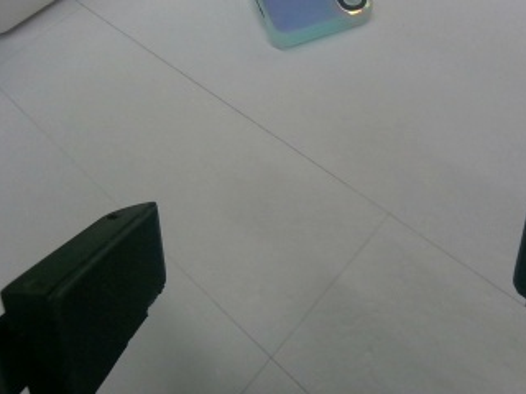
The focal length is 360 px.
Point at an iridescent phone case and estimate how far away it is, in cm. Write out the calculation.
Position in the image: (299, 20)
Edges: (265, 23), (360, 23)
Apparent size = 360 - 265 = 95 px
Physical size ~ 6.7 cm
Depth = focal length * physical size / apparent size = 360 * 6.7 / 95 = 25.4 cm
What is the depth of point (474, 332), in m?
0.159
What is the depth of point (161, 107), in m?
0.237
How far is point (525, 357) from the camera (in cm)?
15.2
